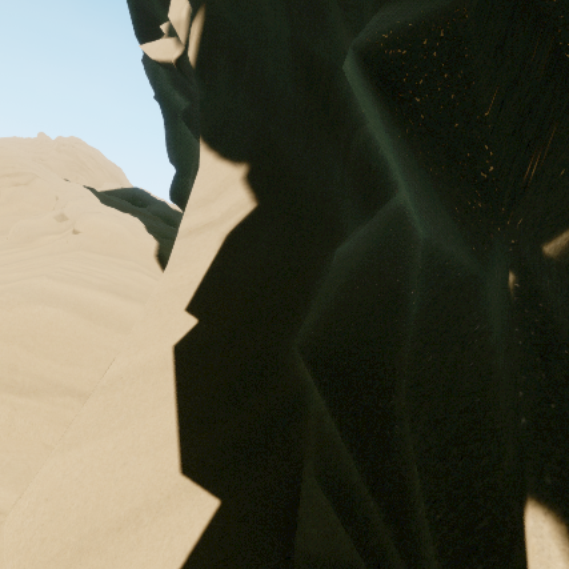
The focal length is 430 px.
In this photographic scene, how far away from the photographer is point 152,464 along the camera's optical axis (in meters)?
3.24

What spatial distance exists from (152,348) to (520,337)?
370cm

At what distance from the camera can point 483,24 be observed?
4.77 feet

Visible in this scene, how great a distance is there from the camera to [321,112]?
506cm

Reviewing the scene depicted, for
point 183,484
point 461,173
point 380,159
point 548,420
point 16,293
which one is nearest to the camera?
point 548,420

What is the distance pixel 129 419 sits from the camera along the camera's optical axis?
355 centimetres

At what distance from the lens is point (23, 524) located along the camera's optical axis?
308cm

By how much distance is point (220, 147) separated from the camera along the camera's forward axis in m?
6.61

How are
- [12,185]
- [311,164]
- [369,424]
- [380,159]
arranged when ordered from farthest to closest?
[12,185] > [311,164] > [380,159] > [369,424]

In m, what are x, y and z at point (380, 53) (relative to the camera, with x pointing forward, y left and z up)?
(1.43, -0.31, 0.75)

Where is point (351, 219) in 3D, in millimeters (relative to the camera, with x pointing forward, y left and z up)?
(4437, -667, 665)

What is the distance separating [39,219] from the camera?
10712mm

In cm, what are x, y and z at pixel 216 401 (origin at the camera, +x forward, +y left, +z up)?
(361, 59, -101)

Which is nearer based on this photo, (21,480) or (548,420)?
(548,420)

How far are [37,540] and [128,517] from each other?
0.68 metres

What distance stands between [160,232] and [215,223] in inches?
460

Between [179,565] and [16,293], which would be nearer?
[179,565]

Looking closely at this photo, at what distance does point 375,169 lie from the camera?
4.15m

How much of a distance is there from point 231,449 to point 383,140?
2.47 metres

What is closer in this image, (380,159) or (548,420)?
(548,420)

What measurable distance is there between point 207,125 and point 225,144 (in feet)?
2.69

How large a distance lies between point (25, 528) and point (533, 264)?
3.75 metres

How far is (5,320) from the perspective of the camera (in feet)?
18.4
